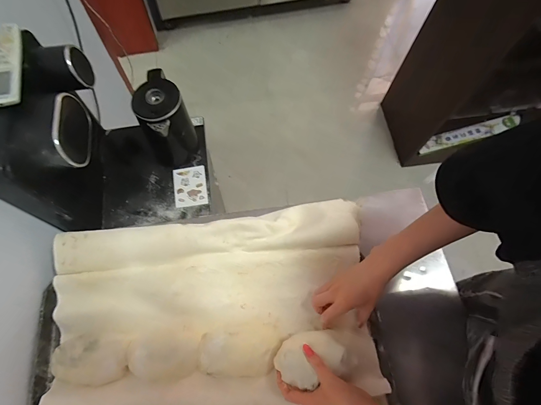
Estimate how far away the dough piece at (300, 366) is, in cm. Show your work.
Opposite edges: (273, 360), (343, 360)
Physical size ≈ 10.8 cm
Size in pixels = 343 - 273 = 70 px
Focal length ≈ 290 px
Depth = focal length · physical size / size in pixels = 290 · 10.8 / 70 = 44.7 cm
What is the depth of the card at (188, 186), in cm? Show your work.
Opposite edges: (187, 167), (192, 206)
Physical size ≈ 10.2 cm
Size in pixels = √((192 - 187)² + (206 - 167)²) = 39 px
Depth = focal length · physical size / size in pixels = 290 · 10.2 / 39 = 75.8 cm
